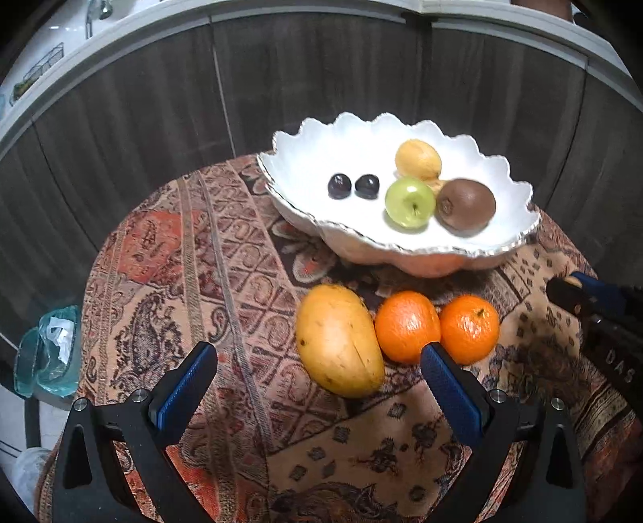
Please tell me the depth of the mango at (340, 340) as seen from the camera.
Answer:
Estimated at 0.134 meters.
Please tell me the depth of the round table at (160, 281) as seen from the camera.
Answer:
Estimated at 0.201 meters.
Please tell me the depth of pixel (244, 462) as seen from the camera.
Answer:
Estimated at 0.111 meters.
